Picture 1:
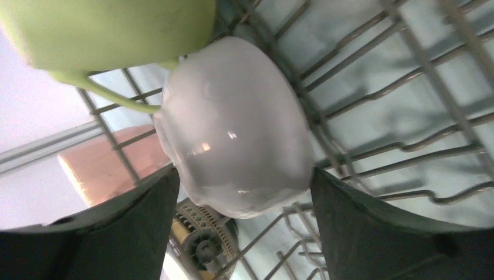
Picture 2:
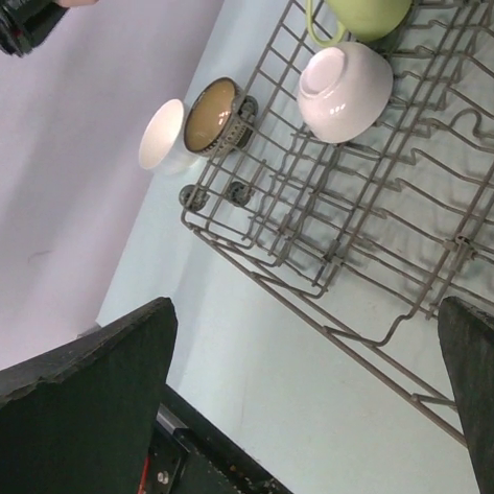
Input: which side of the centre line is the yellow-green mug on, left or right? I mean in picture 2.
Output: right
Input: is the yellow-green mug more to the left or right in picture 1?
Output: left
